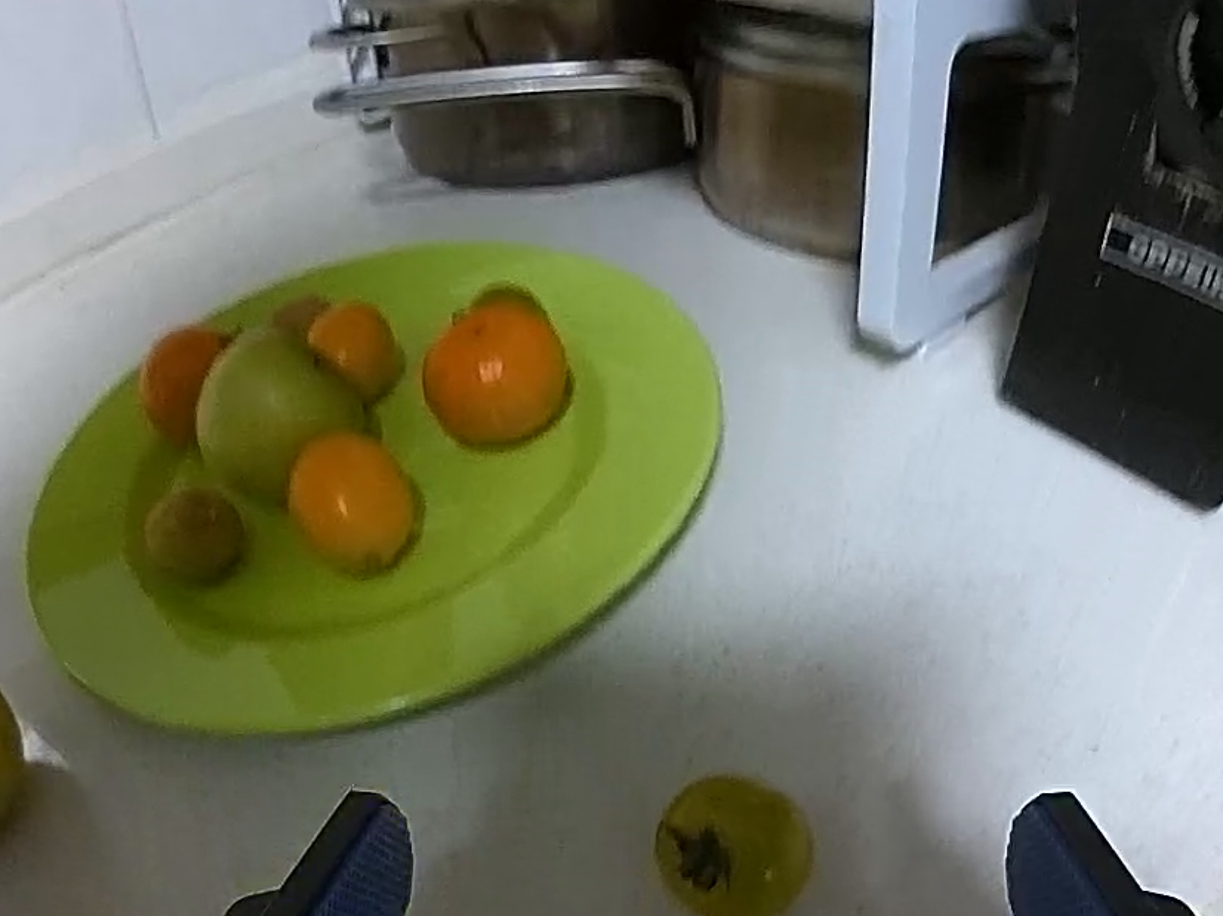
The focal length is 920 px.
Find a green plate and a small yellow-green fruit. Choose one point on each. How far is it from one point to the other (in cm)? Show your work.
Green plate: at (609, 478), depth ~ 24.3 cm
Small yellow-green fruit: at (735, 851), depth ~ 15.7 cm
Difference across the image ~ 7.9 cm
Depth difference = 24.3 - 15.7 = 8.6 cm
Total distance = sqrt(difference across the image**2 + depth difference**2) = sqrt(7.9**2 + 8.6**2) = 11.7 cm
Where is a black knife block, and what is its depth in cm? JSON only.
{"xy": [1128, 357], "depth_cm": 24.1}
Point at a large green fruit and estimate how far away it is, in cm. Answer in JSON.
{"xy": [276, 412], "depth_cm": 22.5}
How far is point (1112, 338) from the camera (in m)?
0.24
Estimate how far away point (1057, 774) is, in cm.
19.0
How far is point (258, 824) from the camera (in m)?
0.18
